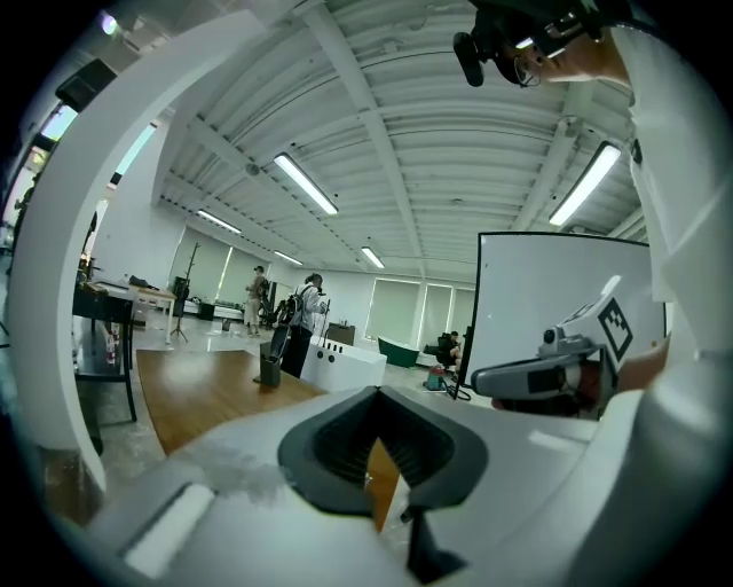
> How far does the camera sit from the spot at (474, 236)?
2.7 m from the camera.
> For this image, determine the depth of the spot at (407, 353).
4.4 m or so.
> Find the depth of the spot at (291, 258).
Somewhere near 4.6 m.
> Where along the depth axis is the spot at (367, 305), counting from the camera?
4.7 m.
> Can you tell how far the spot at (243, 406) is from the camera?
Approximately 0.4 m.
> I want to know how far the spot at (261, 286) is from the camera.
Close to 3.8 m.
